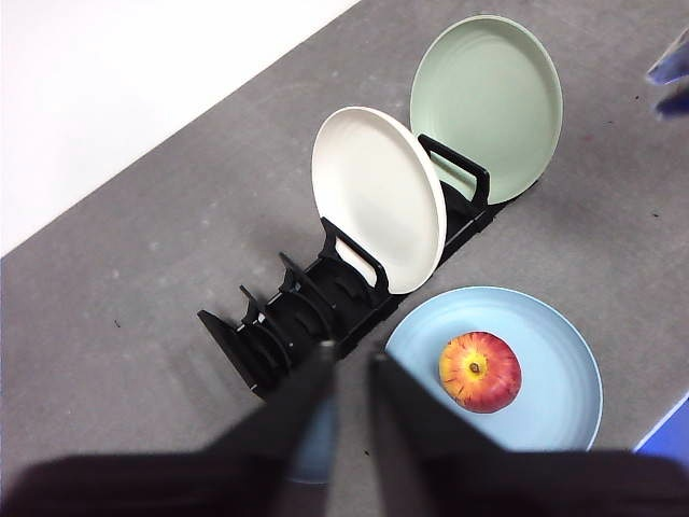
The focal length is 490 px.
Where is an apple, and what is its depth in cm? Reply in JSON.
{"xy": [479, 366], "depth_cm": 42.0}
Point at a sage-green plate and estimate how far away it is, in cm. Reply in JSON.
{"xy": [487, 94], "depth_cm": 54.7}
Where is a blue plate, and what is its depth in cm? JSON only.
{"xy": [553, 415], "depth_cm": 44.4}
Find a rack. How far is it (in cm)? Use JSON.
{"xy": [324, 301], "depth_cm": 53.8}
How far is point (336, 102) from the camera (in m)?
0.775
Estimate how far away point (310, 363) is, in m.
0.113
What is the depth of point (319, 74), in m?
0.827
